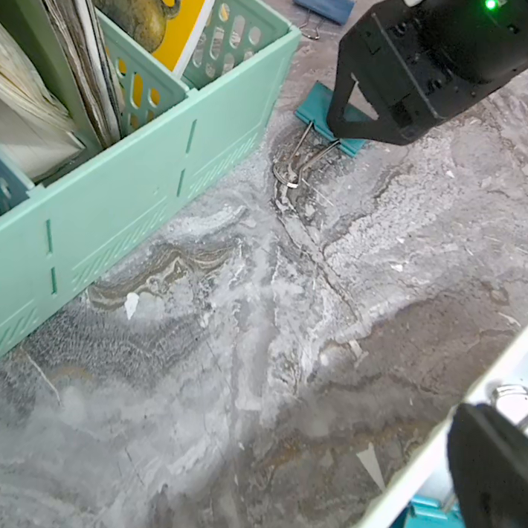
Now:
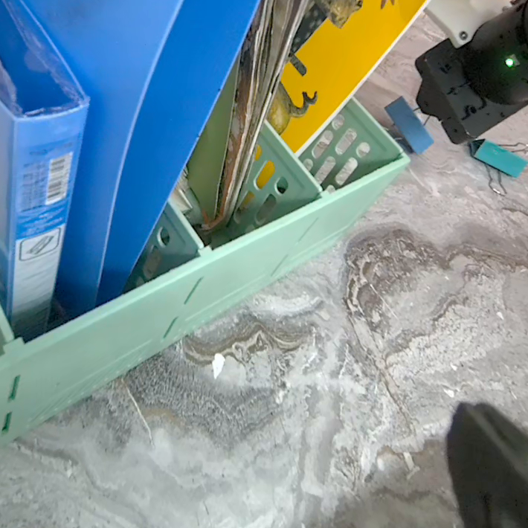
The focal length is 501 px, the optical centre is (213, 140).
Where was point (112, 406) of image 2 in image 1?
[12, 378]
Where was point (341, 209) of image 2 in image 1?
[229, 104]
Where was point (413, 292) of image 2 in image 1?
[351, 174]
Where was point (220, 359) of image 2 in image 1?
[133, 298]
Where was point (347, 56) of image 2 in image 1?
out of view
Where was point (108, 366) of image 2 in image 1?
out of view
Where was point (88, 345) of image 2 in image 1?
out of view
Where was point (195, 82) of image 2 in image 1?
out of view
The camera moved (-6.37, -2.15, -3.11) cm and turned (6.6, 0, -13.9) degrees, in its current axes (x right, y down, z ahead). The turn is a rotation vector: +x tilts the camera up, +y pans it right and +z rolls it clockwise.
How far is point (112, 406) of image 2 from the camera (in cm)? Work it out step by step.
Same point in image 1: (12, 378)
Lens distortion: small, but non-square pixels can throw off triangulation
Estimated depth ≈ 23.9 cm
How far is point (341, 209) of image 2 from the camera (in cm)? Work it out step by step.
Same point in image 1: (229, 104)
Lens distortion: small
Without the rotation = (229, 104) rotated by (-6.6, 0, 13.9) degrees = (230, 166)
Parallax in x = 230 − 341 = -111 px
Pixels from centre = 230 − 213 = 17 px
Depth = (focal length × move right − pixels from centre × move ahead) ÷ parallax = (501 × (-6.37) − 17 × (-3.11)) ÷ (-111) = (-3191.37 − (-52.87)) ÷ (-111) = -3138.5 ÷ (-111) = 28.3 cm
